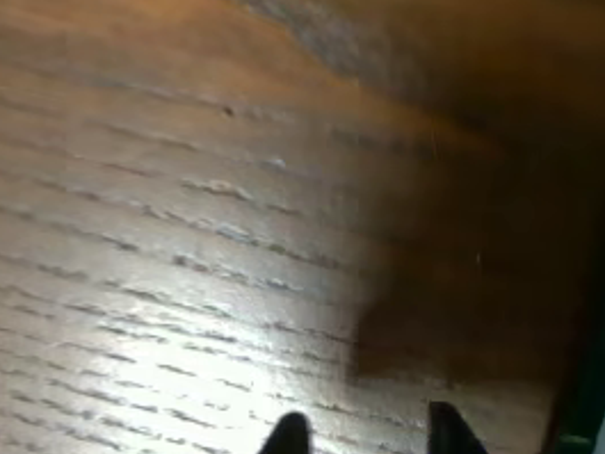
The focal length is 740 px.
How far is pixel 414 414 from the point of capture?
0.361 feet

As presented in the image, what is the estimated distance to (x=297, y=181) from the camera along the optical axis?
0.107 m

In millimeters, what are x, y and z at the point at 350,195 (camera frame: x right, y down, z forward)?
(7, -5, 106)

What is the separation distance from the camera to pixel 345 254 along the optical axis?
0.352 feet

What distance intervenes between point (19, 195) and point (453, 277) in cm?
6.6

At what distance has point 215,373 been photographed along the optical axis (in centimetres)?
11.4

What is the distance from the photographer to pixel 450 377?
10.8 cm

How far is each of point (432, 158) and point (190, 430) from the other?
56 mm

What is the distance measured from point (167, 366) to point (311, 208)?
3.3cm

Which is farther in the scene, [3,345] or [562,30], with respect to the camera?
[3,345]

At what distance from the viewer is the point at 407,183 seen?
10.4 centimetres

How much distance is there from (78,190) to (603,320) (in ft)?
0.259

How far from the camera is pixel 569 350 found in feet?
0.342

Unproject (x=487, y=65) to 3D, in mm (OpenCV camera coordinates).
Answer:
(25, -22, 99)

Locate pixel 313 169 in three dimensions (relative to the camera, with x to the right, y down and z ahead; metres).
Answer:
(0.002, -0.008, 0.106)

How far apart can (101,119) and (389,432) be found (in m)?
0.063

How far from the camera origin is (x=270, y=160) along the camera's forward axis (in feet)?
0.350

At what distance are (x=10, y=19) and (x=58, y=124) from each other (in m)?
0.017

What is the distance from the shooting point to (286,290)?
0.110 m
